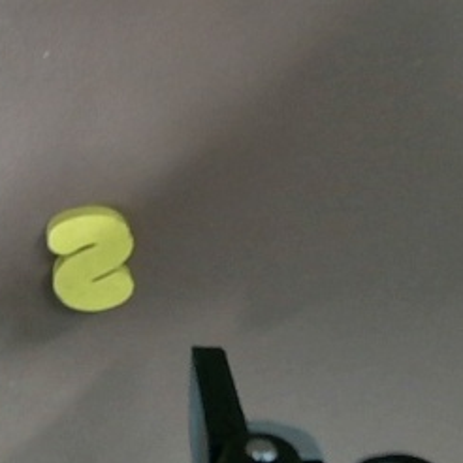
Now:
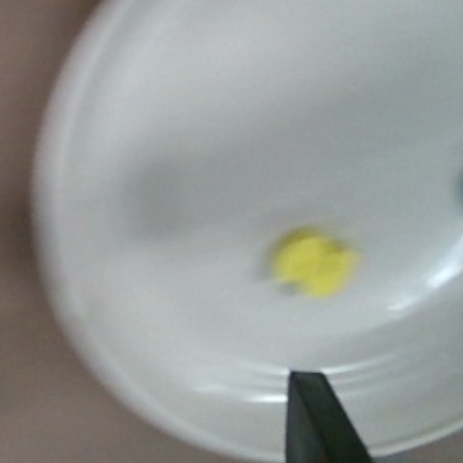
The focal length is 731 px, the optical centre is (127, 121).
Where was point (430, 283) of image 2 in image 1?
out of view
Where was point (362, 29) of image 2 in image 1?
out of view
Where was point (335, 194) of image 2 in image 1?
out of view
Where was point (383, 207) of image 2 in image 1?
out of view
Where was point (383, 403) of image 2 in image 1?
out of view
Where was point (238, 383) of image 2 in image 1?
out of view
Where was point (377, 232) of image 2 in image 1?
out of view
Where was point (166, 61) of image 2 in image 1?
out of view
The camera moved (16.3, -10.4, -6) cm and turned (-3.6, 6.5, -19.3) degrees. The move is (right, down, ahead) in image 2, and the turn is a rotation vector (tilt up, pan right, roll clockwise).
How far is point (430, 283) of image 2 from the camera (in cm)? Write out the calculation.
In image 1: out of view, so can't triangulate
Depth by eye: about 25.9 cm
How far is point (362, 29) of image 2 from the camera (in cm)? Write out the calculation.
In image 1: out of view, so can't triangulate
Depth by eye: about 22.7 cm
